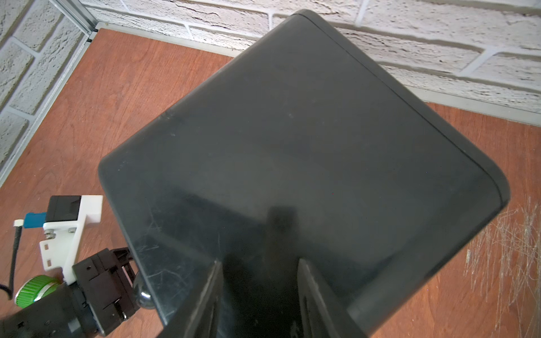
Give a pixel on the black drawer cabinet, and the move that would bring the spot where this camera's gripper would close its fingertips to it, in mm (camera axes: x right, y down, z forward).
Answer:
(292, 131), offset (20, -73, 35)

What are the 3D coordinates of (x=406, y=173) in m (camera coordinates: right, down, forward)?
(0.087, 0.004, 0.115)

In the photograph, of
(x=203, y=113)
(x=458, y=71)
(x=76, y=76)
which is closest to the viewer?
(x=203, y=113)

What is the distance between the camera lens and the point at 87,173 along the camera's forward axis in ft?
1.109

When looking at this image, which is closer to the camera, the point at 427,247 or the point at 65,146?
the point at 427,247

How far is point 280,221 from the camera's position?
0.362 feet

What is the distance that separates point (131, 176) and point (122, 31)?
478mm

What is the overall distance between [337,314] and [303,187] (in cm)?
6.3

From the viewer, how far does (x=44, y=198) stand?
334mm

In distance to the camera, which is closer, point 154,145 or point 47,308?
point 154,145

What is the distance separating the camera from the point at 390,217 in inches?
4.20

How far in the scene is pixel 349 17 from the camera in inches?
10.42

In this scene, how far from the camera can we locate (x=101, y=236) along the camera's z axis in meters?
0.305

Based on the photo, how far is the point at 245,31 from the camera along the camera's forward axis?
345 mm

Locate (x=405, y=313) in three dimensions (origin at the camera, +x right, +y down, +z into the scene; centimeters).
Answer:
(17.9, 17.1, 23.7)

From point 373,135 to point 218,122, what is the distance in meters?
0.106

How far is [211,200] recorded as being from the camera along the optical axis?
0.119 meters

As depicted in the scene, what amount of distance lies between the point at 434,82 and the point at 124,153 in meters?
0.426
